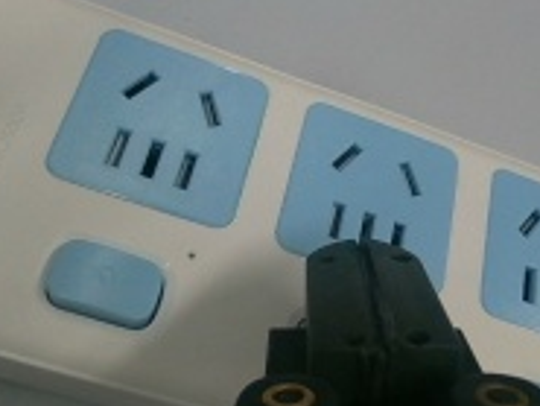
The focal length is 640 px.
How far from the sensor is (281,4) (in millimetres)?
180

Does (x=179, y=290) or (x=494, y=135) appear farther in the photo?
(x=494, y=135)

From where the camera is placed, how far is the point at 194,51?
0.426 feet

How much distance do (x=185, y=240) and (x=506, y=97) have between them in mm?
119

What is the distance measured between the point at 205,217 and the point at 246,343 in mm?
24

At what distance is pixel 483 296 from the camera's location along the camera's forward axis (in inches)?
4.77

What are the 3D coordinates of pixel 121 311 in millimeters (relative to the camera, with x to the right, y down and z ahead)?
(-24, 18, 104)

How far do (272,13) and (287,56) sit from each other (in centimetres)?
1.4

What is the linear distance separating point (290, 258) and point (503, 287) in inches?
1.73

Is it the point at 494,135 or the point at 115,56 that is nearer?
the point at 115,56

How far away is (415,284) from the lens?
0.286ft

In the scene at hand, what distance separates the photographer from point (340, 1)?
0.186 meters

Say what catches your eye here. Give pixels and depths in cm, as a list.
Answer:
- blue switch (103, 287): 10.5 cm

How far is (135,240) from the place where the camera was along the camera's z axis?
0.360ft

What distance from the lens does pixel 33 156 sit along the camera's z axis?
11.2cm

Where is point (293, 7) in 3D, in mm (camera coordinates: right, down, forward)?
(7, -54, 181)

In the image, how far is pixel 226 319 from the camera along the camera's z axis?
108 mm

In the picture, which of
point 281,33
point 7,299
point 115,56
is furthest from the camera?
point 281,33
